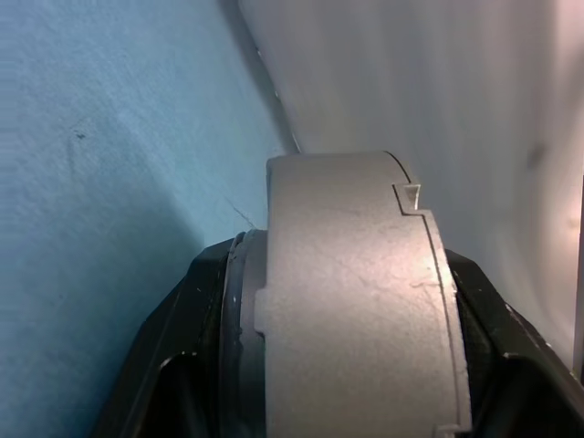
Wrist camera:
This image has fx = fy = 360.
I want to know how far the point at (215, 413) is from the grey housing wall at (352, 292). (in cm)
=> approx. 3.5 cm
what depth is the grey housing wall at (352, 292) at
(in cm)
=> approx. 6.4 cm
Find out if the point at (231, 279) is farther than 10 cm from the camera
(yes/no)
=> no
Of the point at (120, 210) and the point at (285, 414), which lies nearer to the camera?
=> the point at (285, 414)
